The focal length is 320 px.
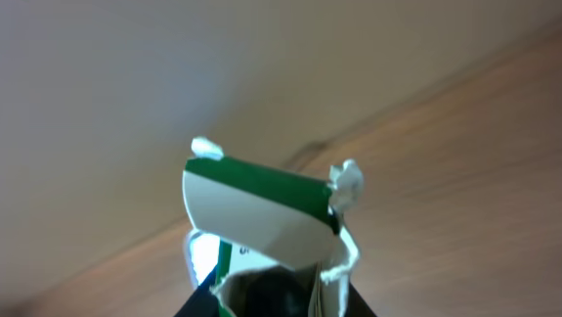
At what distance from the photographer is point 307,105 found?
1.081 ft

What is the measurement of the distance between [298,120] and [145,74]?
0.163 meters

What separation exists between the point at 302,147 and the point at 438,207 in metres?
0.166

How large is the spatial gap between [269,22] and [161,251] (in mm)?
431

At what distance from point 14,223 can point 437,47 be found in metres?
0.572

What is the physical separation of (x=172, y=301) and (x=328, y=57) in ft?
1.352

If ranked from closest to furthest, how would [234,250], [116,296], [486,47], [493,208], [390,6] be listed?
1. [234,250]
2. [390,6]
3. [493,208]
4. [486,47]
5. [116,296]

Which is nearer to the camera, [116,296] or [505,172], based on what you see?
[505,172]

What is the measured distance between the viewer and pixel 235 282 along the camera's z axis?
0.070 metres

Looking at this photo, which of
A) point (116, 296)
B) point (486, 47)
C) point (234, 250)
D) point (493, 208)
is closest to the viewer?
point (234, 250)

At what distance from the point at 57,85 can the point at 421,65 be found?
1.071 ft

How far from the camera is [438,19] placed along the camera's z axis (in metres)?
0.264

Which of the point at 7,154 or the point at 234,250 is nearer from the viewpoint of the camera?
the point at 234,250

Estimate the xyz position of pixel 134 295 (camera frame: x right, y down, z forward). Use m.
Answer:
(-0.245, 0.229, 0.527)

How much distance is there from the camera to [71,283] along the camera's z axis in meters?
0.660

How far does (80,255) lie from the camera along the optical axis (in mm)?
573

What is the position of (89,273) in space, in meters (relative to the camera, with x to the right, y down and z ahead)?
(-0.387, 0.232, 0.634)

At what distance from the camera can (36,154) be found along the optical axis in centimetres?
32.1

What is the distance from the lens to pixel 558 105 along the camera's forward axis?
0.283 metres

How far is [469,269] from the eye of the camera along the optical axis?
0.910ft

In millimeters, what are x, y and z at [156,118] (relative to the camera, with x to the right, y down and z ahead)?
(-121, -39, 307)

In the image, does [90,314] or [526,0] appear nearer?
[526,0]

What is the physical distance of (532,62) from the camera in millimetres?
308
